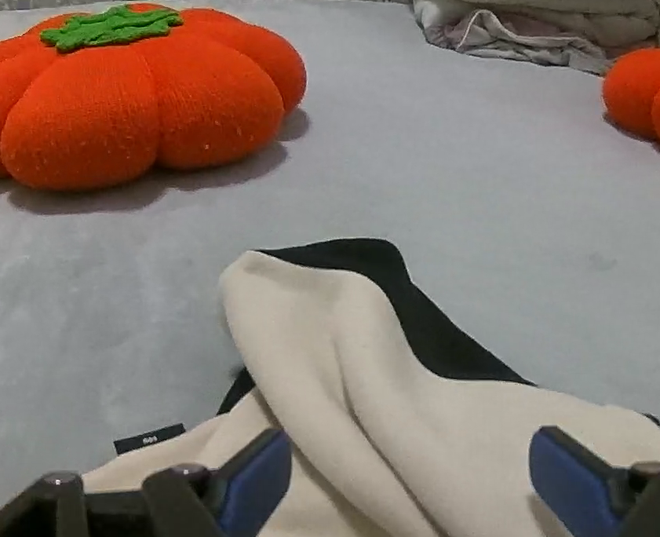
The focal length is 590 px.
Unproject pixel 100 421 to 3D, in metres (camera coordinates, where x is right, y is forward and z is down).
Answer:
(-0.117, 0.271, 0.074)

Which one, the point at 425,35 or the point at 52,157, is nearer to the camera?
the point at 52,157

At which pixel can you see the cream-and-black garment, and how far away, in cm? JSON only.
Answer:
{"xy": [406, 391], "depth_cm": 22.6}

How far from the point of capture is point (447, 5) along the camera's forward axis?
1010 millimetres

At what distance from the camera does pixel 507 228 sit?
46.1 cm

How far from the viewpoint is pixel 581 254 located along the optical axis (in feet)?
1.432

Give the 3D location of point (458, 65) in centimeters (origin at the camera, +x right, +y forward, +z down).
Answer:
(20.6, 92.3, -34.2)

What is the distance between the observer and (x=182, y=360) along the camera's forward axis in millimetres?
312

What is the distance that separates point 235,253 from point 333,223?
3.31 inches

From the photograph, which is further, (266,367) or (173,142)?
(173,142)

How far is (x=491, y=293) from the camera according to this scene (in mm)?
383

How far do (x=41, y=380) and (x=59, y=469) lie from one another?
6.3cm

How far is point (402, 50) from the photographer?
971 mm

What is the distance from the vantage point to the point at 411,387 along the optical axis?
231mm

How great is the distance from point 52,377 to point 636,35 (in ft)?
3.768

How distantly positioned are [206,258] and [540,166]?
367mm

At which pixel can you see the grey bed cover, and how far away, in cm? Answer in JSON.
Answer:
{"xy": [13, 312], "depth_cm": 33.3}

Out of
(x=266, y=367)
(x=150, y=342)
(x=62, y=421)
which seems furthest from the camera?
(x=150, y=342)

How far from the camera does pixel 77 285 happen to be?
36.1 cm
